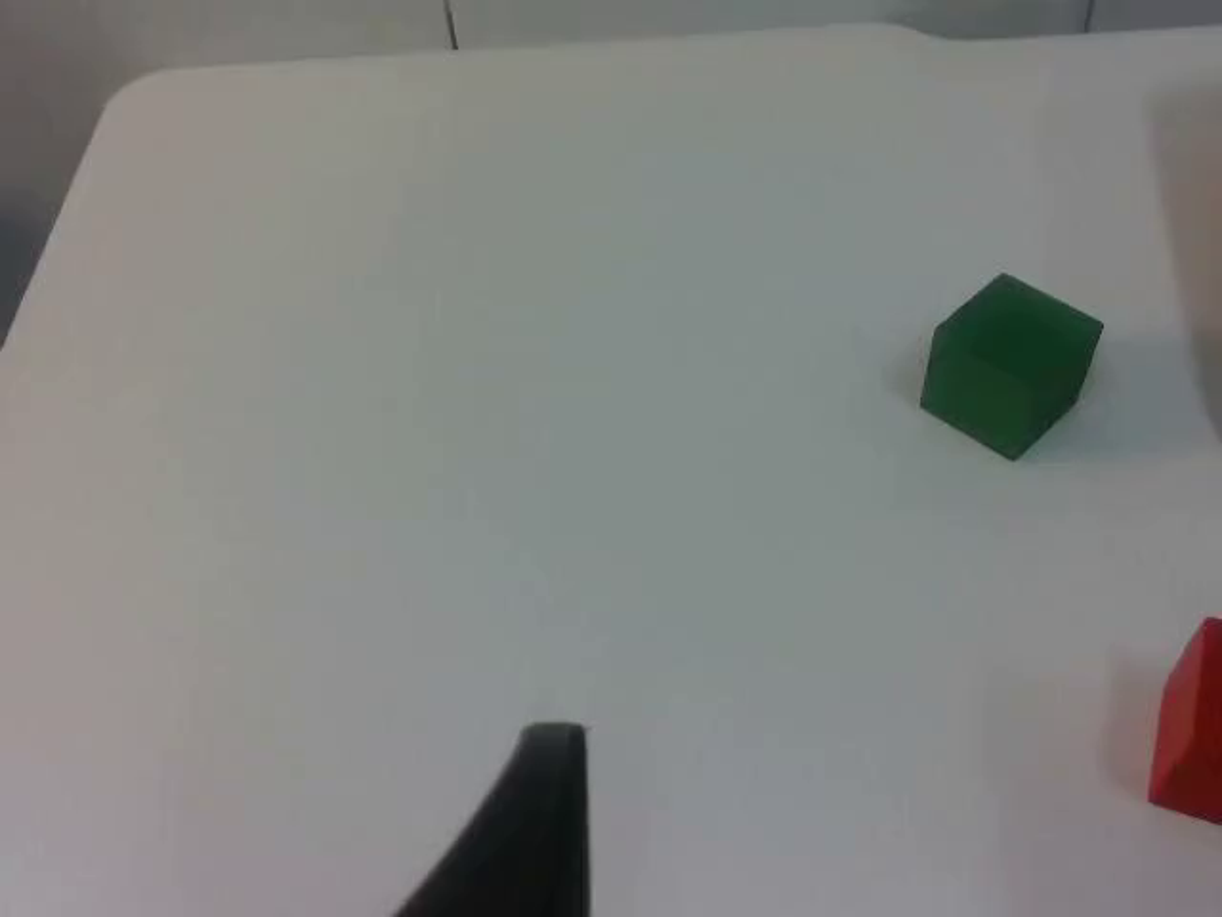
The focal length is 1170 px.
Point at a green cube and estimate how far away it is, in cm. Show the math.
Pixel: (1011, 365)
Endpoints: (969, 434), (1044, 292)
Span in the image = √((1044 - 969)² + (434 - 292)²) = 161 px
Physical span ≈ 6.7 cm
Depth = focal length · physical span / span in the image = 1170 · 6.7 / 161 = 48.7 cm
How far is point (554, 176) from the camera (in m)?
0.660
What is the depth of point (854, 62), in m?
0.716
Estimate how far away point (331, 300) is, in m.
0.603
